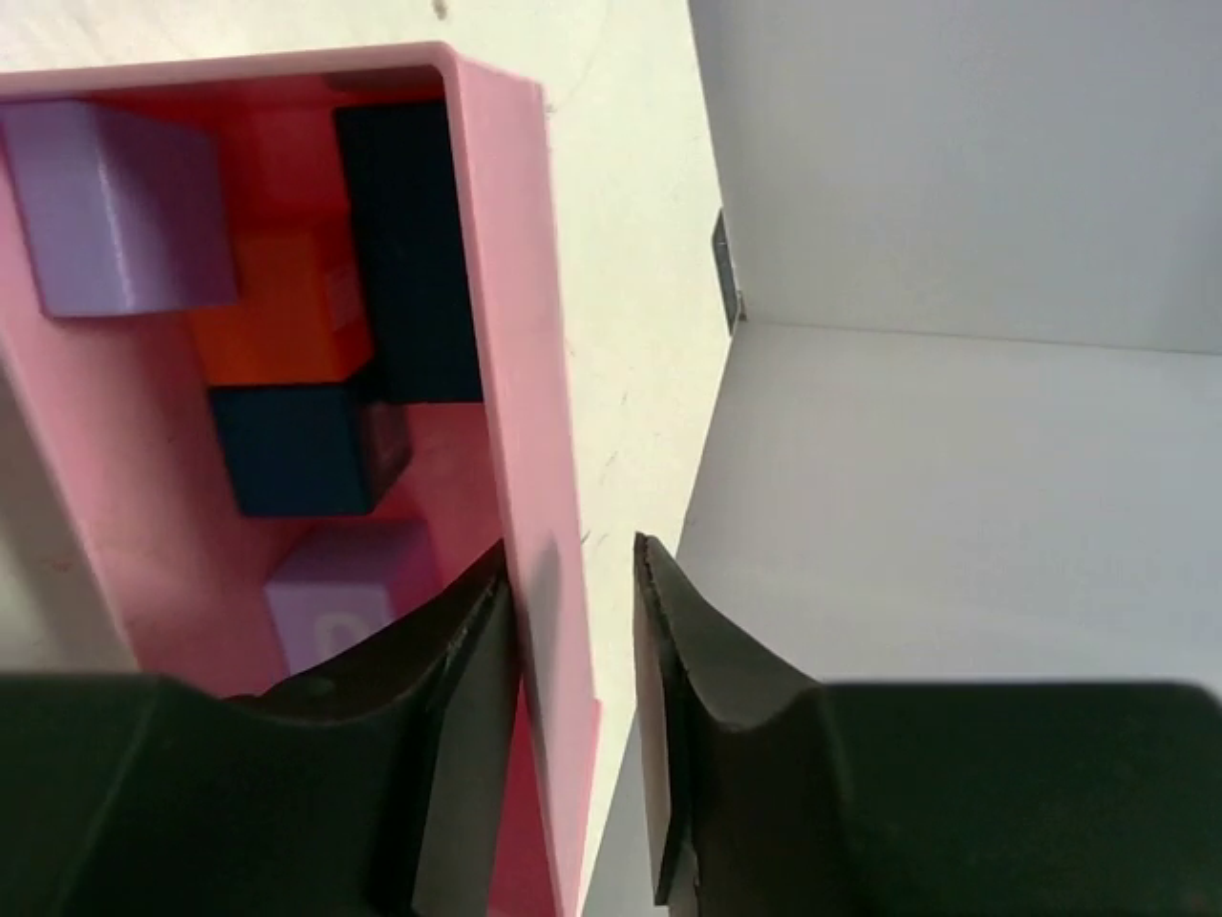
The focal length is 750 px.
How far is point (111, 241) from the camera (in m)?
0.11
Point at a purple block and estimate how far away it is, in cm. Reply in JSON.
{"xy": [115, 207], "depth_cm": 10.8}
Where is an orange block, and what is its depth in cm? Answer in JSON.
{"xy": [277, 316], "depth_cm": 13.6}
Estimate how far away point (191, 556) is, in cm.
14.4
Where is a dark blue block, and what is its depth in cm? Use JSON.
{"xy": [296, 449], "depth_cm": 14.7}
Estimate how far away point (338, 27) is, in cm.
18.2
